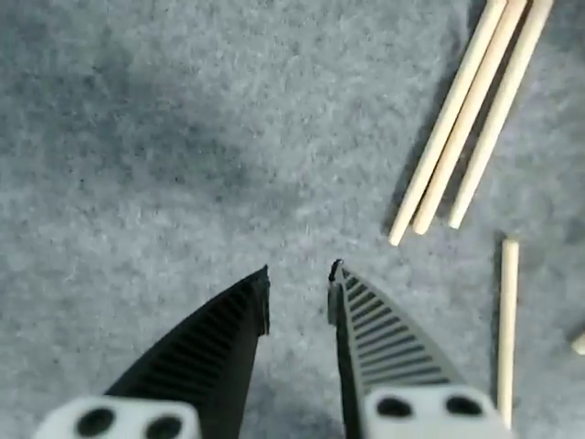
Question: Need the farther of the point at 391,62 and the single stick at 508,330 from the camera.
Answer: the single stick at 508,330

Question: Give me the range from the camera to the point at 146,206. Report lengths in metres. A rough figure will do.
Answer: Roughly 0.16 m.

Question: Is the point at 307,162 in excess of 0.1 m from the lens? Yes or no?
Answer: Yes.

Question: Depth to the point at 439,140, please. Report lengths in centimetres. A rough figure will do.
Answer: Close to 15 cm.

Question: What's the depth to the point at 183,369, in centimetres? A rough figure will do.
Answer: Roughly 9 cm from the viewpoint.

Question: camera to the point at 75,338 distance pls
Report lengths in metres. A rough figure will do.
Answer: About 0.18 m.

